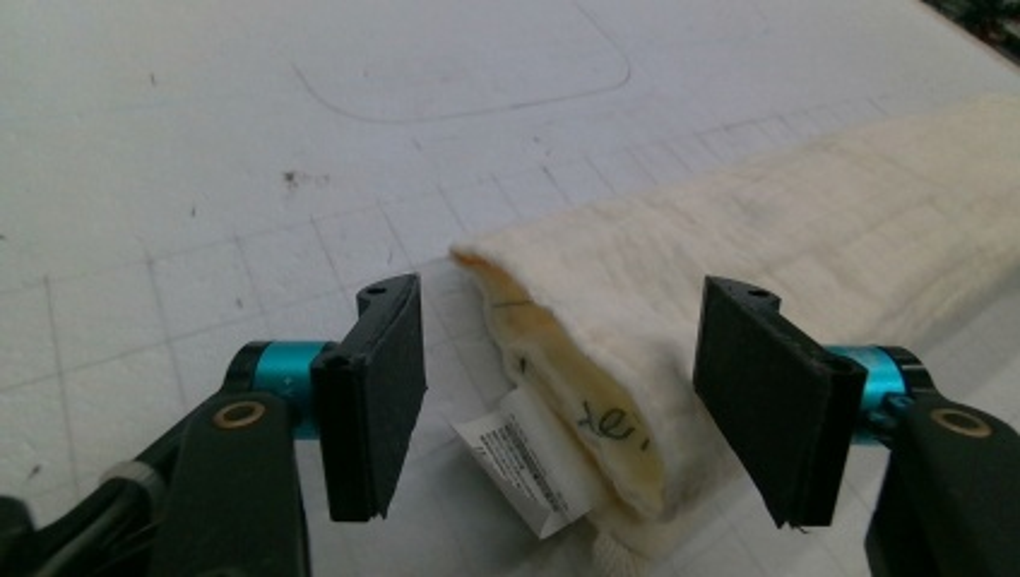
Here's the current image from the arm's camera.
How much is the width of the white care label in inches? 0.7
What size is the white care label along its longest edge in inches? 1.1
What's the camera's distance to the white care label in inches? 4.5
